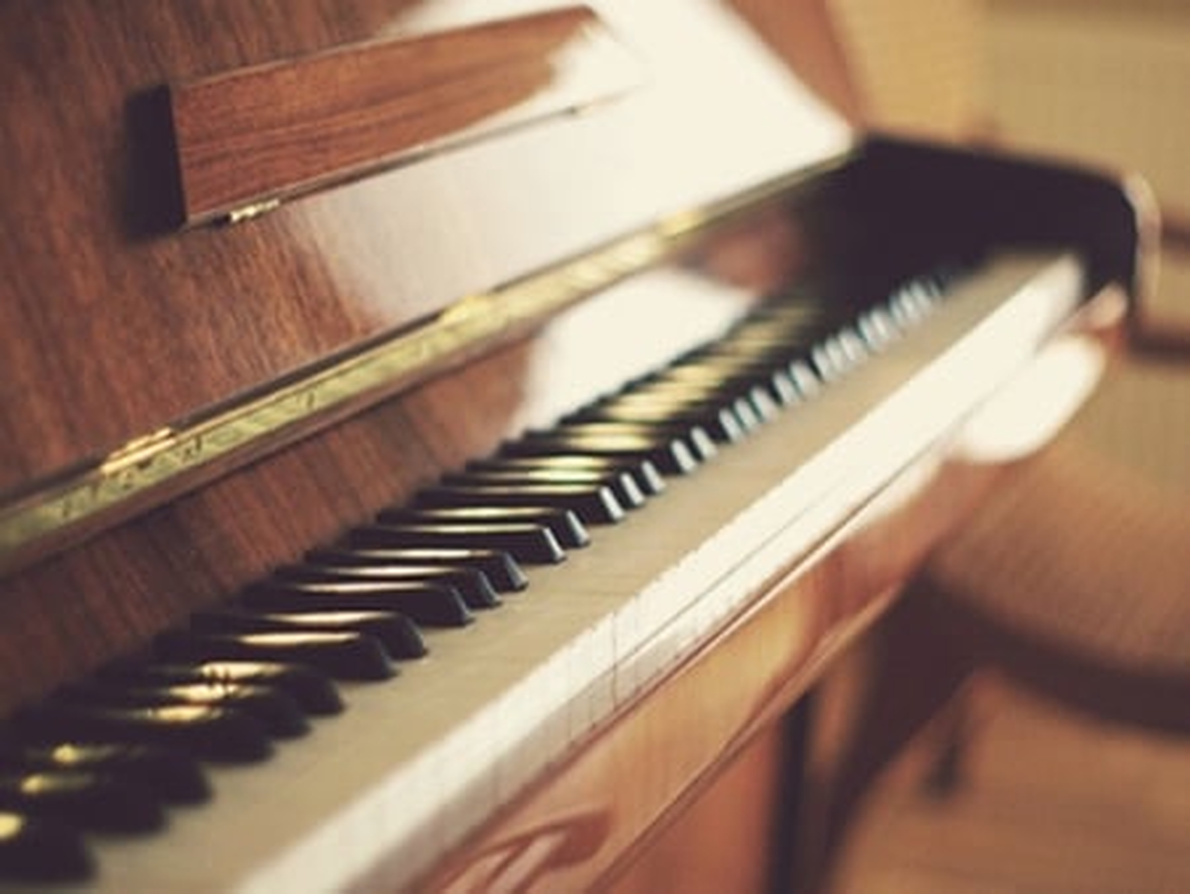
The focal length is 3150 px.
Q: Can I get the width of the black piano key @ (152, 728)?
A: Approximately 1.1 cm.
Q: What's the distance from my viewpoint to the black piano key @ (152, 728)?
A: Approximately 93.9 cm.
